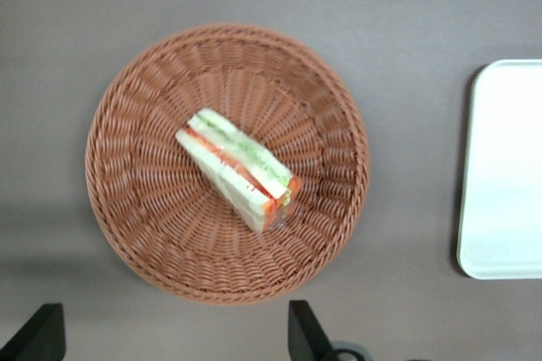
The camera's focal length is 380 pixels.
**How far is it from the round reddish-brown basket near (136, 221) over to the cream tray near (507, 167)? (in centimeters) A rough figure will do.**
44 centimeters

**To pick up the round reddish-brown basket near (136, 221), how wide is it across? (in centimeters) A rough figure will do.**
29 centimeters

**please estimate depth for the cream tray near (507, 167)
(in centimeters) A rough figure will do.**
46 centimeters

